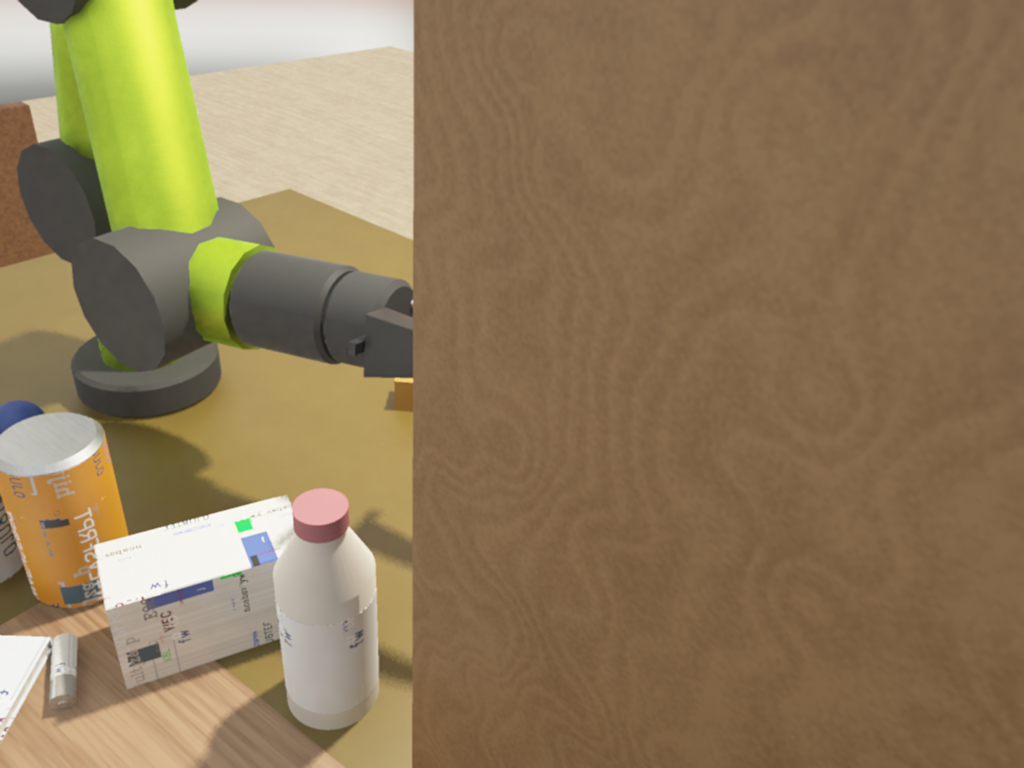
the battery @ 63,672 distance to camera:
52.3 cm
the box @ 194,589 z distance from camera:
51.7 cm
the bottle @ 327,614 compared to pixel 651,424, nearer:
Pixel 651,424
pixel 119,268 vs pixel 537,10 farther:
Pixel 119,268
